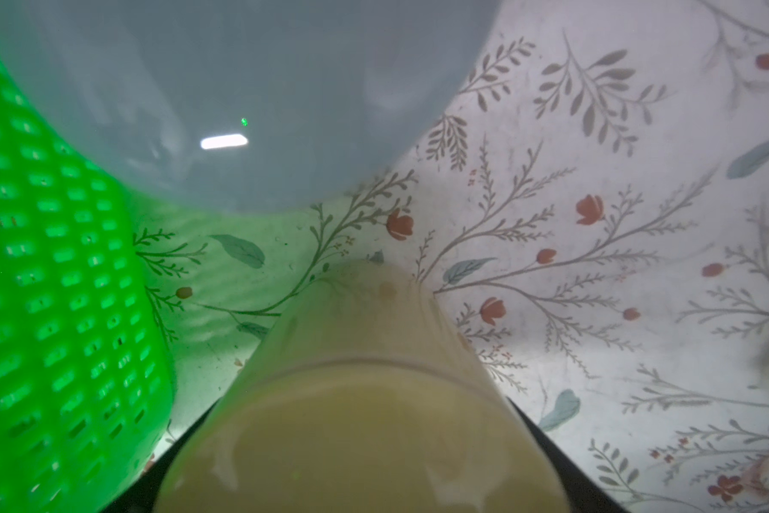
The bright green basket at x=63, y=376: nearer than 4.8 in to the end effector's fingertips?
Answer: yes
